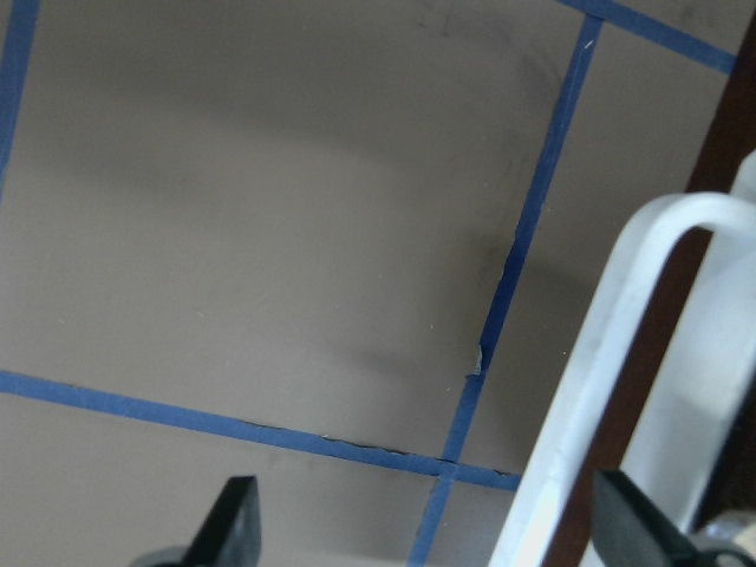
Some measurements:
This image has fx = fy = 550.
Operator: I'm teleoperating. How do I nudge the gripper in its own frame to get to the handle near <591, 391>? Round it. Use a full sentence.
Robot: The move that takes the tool tip to the handle near <591, 391>, in its own frame, is 0.04 meters to the right, 0.03 meters up and 0.02 meters back.
